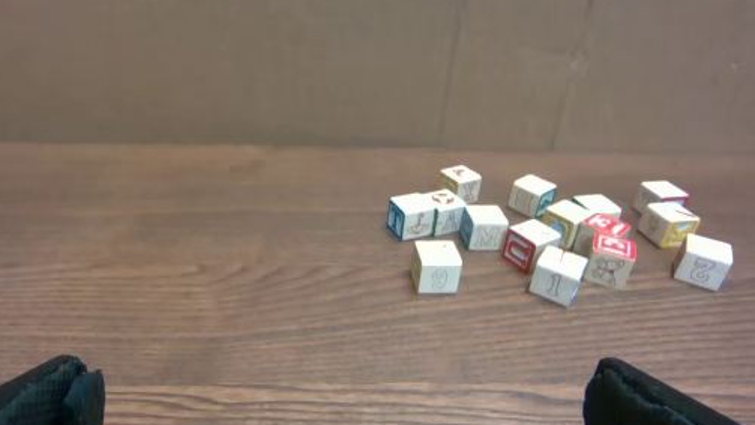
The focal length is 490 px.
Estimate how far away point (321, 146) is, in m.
0.62
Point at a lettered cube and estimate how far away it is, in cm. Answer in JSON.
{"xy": [560, 265], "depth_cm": 35.9}
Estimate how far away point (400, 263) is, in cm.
40.8
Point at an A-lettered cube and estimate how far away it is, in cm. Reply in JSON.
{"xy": [704, 257], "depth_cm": 37.4}
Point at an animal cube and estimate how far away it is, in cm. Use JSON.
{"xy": [437, 262], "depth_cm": 36.0}
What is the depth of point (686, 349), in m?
0.33
